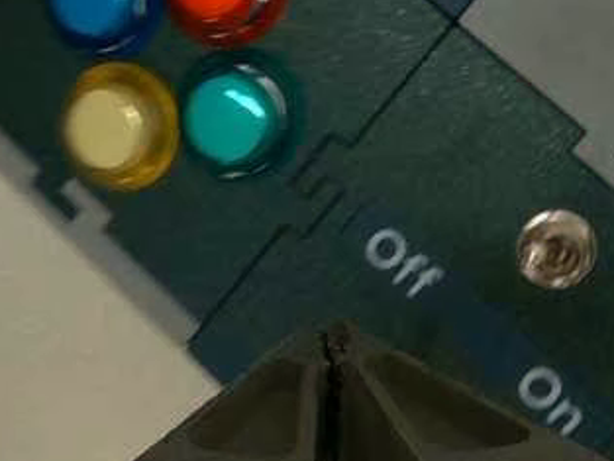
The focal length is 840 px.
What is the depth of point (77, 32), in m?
0.21
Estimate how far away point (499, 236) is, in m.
0.19
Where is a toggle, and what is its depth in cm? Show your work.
Position in the image: (556, 252)
Edge pixels: (516, 249), (597, 249)
Apparent size = 597 - 516 = 81 px
Physical size ≈ 1.7 cm
Distance from the camera = focal length · physical size / apparent size = 840 · 1.7 / 81 = 17.6 cm
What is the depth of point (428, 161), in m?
0.19
